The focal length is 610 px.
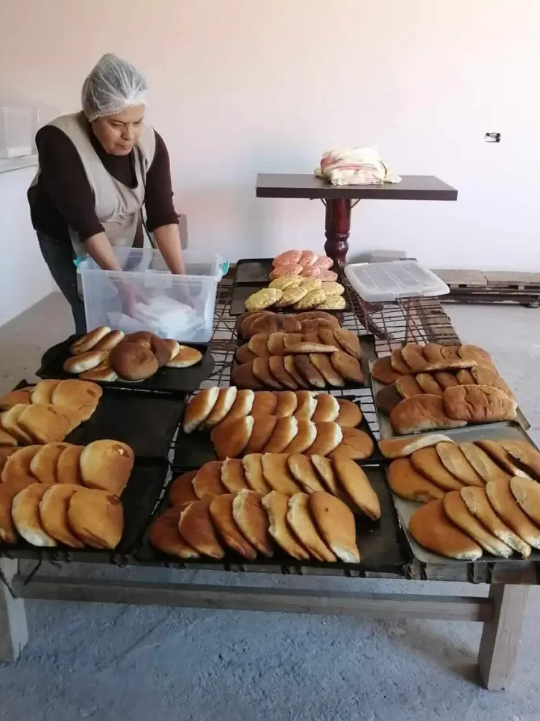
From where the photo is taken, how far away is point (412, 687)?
63.2 inches

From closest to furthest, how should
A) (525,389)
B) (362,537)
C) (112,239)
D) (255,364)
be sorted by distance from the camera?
(362,537)
(255,364)
(112,239)
(525,389)

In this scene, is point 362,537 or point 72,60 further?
point 72,60

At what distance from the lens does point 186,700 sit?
1.55 meters

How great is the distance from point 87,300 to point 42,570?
890mm

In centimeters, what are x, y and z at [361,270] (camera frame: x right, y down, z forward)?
(40, -39, 266)

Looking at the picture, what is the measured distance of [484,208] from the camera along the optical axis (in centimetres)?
453

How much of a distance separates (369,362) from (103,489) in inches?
38.1

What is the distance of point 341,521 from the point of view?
1229 millimetres

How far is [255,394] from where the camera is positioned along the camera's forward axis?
1663 mm

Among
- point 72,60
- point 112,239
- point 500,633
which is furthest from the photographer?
point 72,60

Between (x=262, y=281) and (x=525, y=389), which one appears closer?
(x=262, y=281)

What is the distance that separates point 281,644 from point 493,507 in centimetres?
82

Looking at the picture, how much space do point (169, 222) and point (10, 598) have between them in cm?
144

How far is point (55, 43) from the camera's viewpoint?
4.26 meters

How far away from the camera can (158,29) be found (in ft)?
13.7

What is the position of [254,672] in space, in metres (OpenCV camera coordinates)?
(-0.04, 0.82, 1.63)

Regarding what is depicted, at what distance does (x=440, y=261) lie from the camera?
4704mm

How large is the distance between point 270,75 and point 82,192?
268 centimetres

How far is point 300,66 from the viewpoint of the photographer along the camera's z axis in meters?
4.23

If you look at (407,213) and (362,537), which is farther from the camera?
(407,213)

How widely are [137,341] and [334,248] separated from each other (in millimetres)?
1676

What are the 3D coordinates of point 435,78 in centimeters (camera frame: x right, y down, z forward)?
(115, -195, 421)
